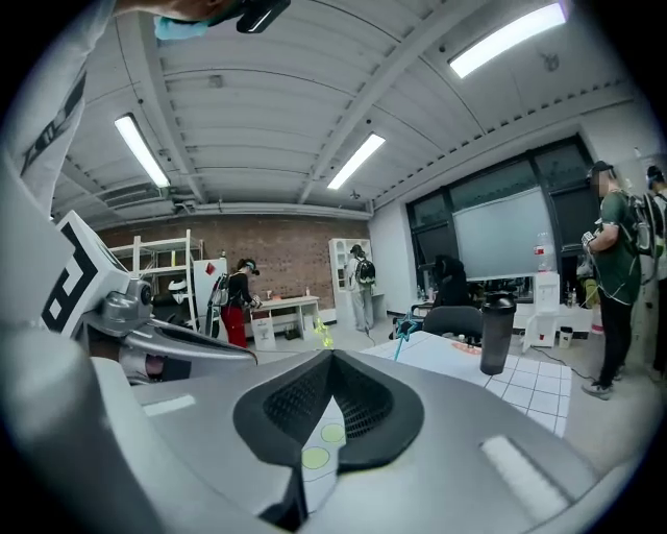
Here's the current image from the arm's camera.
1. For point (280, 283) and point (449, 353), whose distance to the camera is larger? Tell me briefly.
Checking point (280, 283) against point (449, 353), the farther from the camera turns out to be point (280, 283).
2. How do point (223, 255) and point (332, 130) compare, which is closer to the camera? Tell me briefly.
Between point (332, 130) and point (223, 255), the nearer to the camera turns out to be point (332, 130).
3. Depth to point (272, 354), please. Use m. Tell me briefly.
Relative to the camera, point (272, 354) sits at a depth of 2.15 m.
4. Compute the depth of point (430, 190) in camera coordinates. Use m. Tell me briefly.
The camera is separated from point (430, 190) by 2.62 m.
